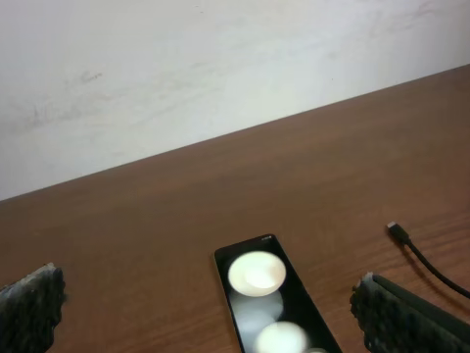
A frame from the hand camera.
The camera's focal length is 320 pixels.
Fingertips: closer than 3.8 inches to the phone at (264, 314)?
no

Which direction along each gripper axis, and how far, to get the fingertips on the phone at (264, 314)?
1.7 inches to the right / 6.2 inches down / 5.0 inches forward

